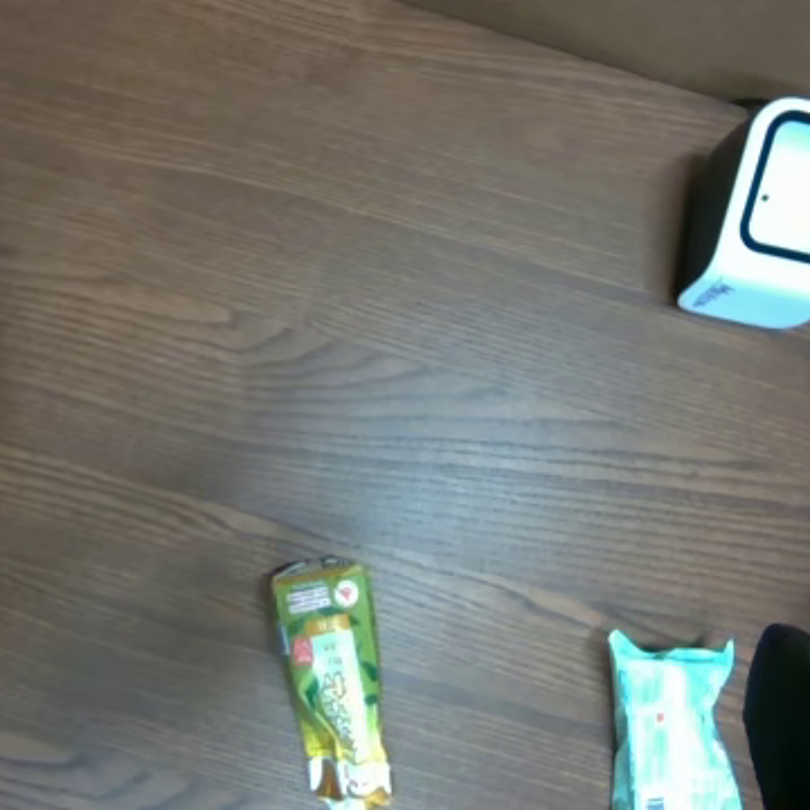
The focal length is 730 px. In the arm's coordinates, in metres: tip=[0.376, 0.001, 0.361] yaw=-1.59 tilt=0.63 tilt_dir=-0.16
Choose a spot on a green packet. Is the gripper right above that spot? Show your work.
Green packet: at (320, 586)
Going straight down, the gripper lands at: (286, 560)
Gap right in the picture ≈ 0.018 m
Gap up in the picture ≈ -0.013 m
Picture right, in the arm's axes = (cos(yaw), sin(yaw)) = (cos(-1.59), sin(-1.59)) = (-0.019, -1.000)
Picture up, in the arm's axes = (-sin(yaw), cos(yaw)) = (1.000, -0.019)
Move = gap right × picture right + gap up × picture up = 0.018 × (-0.019, -1.000) + (-0.013) × (1.000, -0.019) = (-0.013, -0.018) m
Target = tip + move = (0.376, 0.001) + (-0.013, -0.018) = (0.363, -0.017) m
Length of the move = √((-0.013)² + (-0.018)²) = 0.022 m
Lined up (within 0.02 m)? 0.022 ≥ 0.02, so no
